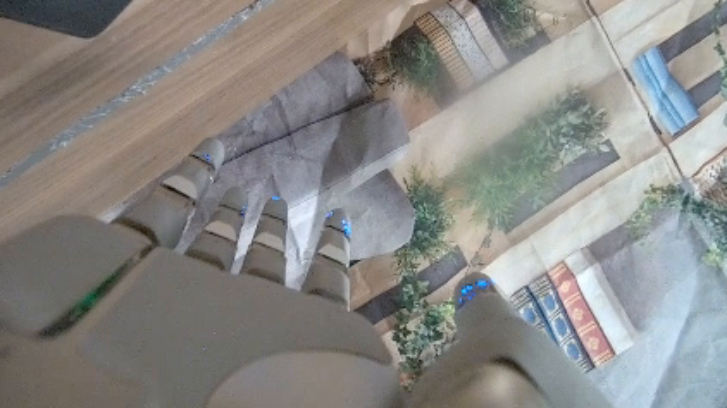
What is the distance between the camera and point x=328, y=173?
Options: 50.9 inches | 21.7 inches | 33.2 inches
21.7 inches
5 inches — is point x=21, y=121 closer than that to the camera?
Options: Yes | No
No
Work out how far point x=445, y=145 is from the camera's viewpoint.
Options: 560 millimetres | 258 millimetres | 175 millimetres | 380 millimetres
560 millimetres
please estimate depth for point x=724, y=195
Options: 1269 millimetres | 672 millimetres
672 millimetres
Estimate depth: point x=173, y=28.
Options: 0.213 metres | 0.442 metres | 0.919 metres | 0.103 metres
0.213 metres
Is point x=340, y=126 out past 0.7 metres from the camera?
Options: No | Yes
No
